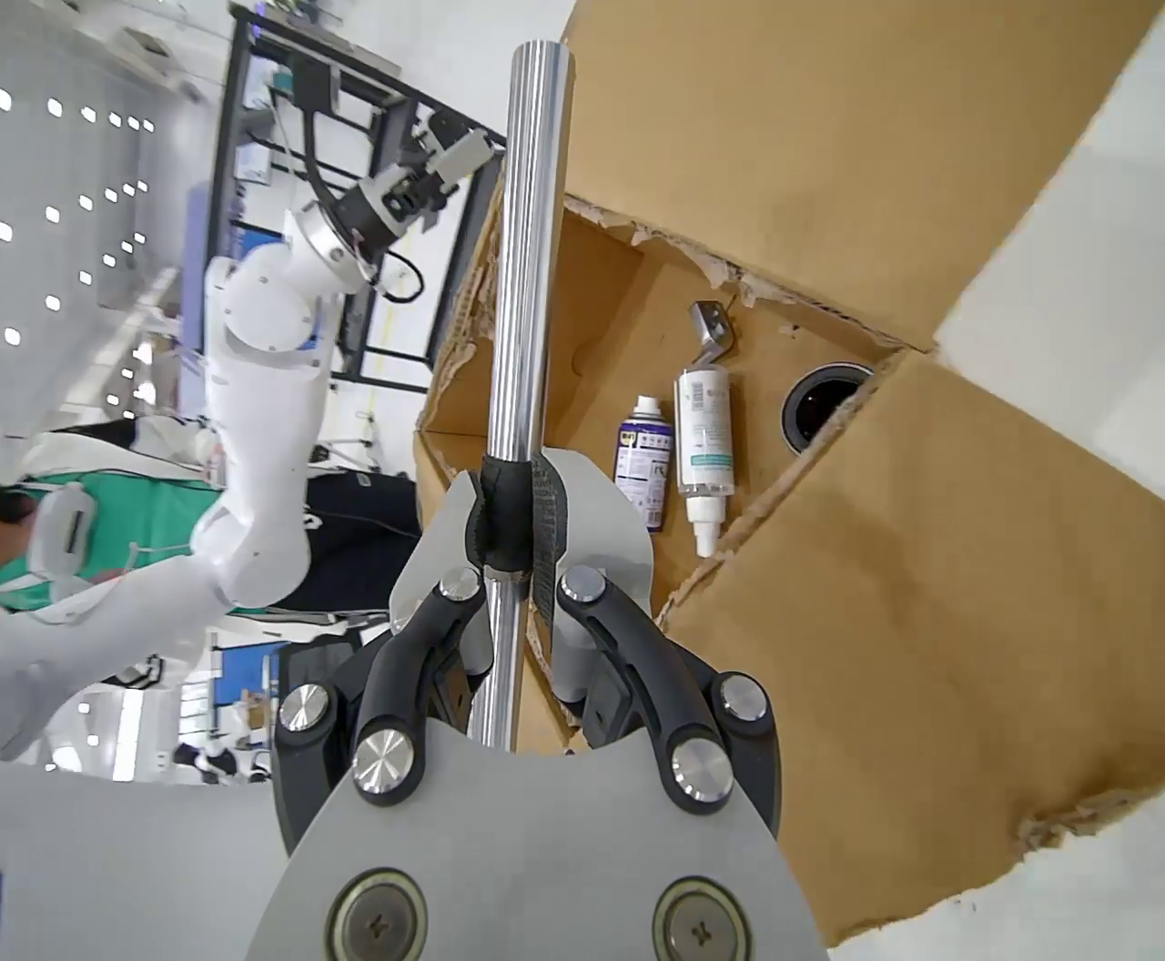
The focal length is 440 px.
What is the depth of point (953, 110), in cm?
10.5
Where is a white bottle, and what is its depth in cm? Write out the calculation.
Location: (705, 479)
Opposite edges: (677, 462), (732, 459)
Size in the image = √((732 - 677)² + (462 - 459)²) = 55 px
Physical size ≈ 3.9 cm
Depth = focal length · physical size / size in the image = 440 · 3.9 / 55 = 31.2 cm
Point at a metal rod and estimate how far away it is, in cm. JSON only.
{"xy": [540, 71], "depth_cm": 10.0}
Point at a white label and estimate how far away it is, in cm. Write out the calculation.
Location: (705, 415)
Opposite edges: (705, 370), (705, 483)
Size in the image = 483 - 370 = 113 px
Physical size ≈ 8.3 cm
Depth = focal length · physical size / size in the image = 440 · 8.3 / 113 = 32.3 cm
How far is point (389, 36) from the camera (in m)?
3.33
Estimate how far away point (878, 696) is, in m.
0.13
